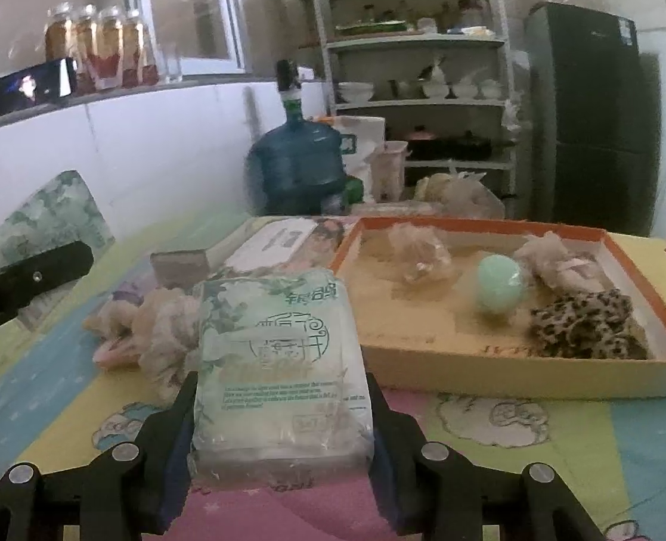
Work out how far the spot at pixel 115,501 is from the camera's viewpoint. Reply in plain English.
Depth: 0.051 m.
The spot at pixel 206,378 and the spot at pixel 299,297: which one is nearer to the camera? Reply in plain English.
I'd say the spot at pixel 206,378.
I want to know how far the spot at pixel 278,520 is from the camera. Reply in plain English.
The depth is 0.149 m.
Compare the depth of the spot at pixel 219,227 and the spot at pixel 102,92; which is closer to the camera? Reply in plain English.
The spot at pixel 219,227 is the nearer one.
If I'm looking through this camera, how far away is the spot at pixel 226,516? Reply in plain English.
Around 0.151 m.
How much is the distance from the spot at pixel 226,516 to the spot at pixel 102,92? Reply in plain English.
approx 0.671 m
